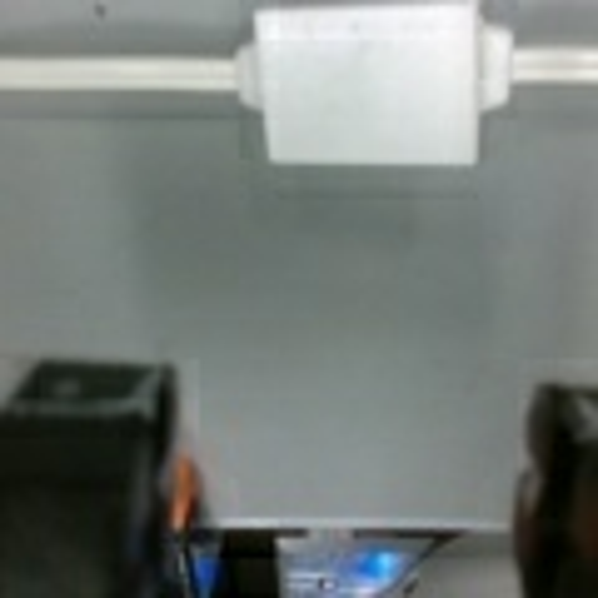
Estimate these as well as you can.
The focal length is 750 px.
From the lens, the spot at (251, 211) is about 190 mm away.
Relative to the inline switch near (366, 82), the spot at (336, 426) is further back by 65 mm.
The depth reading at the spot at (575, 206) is 183 mm.
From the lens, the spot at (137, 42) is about 175 mm away.
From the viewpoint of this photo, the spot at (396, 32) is 145 mm away.
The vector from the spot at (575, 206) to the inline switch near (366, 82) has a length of 65 mm.
